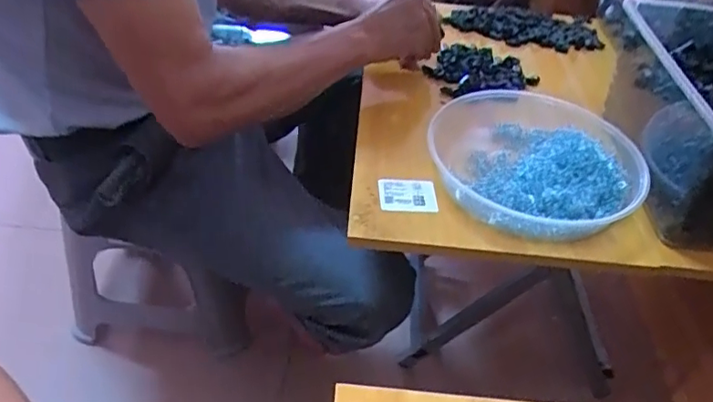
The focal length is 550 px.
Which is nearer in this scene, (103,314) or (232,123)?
(232,123)

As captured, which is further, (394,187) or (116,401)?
(116,401)

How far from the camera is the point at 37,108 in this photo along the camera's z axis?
2.037 feet

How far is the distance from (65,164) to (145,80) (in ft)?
0.626

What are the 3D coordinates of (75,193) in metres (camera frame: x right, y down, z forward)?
(-0.370, -0.010, 0.729)

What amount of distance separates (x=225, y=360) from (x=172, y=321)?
128mm

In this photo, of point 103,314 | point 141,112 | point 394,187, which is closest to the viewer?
point 394,187

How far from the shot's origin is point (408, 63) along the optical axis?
0.780 meters

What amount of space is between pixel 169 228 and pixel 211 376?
370mm

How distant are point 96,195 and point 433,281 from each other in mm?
742

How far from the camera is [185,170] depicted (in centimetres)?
70.5

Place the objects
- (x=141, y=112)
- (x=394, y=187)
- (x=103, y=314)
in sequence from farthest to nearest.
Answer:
(x=103, y=314) > (x=141, y=112) > (x=394, y=187)

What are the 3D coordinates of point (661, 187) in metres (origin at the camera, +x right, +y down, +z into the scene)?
(0.315, -0.014, 0.573)

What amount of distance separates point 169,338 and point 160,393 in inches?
5.02

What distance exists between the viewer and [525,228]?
54.0cm

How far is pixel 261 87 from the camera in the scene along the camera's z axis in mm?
586

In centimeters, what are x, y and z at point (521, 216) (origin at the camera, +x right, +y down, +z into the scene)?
(15.9, 1.5, 53.6)

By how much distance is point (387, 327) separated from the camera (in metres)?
0.656

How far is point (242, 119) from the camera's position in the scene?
0.690 meters

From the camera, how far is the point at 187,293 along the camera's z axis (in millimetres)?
928

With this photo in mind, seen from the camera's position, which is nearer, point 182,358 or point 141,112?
point 141,112

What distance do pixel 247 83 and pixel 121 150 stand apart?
210 millimetres

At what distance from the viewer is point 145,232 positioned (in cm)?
78.4
